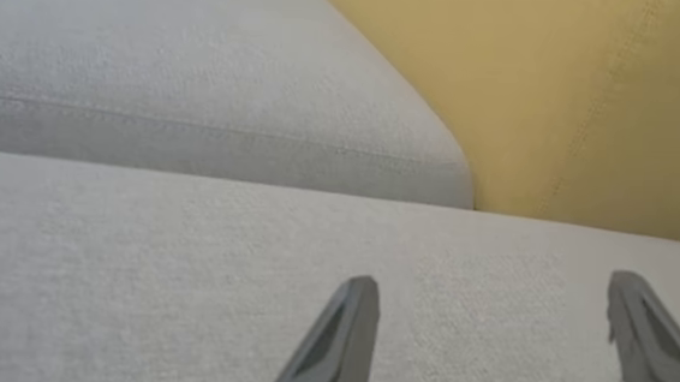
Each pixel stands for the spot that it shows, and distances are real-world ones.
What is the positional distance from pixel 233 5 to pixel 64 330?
1.778ft

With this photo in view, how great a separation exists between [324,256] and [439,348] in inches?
3.05

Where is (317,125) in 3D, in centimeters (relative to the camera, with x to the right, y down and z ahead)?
(-1.7, -5.8, 55.5)

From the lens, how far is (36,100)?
18.27 inches

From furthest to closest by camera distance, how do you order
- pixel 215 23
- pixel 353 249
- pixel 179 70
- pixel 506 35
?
pixel 506 35 > pixel 215 23 > pixel 179 70 > pixel 353 249

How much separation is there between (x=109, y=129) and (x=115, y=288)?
26.5cm

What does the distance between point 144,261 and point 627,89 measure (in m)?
0.49

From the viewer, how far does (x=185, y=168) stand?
0.50m

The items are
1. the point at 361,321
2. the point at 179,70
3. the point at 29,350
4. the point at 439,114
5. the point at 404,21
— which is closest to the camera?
the point at 361,321

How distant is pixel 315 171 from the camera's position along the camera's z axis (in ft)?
1.78

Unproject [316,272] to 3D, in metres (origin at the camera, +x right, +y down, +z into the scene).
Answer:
(-0.010, 0.038, 0.283)

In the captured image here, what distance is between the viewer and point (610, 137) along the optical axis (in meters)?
0.58

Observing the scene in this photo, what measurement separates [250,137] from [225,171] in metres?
0.04

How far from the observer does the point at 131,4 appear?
23.32 inches

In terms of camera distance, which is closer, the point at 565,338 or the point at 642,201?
the point at 565,338

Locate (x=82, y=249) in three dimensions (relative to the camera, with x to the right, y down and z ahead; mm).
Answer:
(-98, 24, 258)

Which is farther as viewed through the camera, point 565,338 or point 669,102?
point 669,102

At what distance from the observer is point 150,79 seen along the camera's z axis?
0.51 m

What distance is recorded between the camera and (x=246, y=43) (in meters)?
0.61

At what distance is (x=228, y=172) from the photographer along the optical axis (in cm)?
51.2

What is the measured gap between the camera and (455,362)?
24.4 cm

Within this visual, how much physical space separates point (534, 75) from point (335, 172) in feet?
0.83

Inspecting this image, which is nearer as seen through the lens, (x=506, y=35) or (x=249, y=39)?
(x=249, y=39)
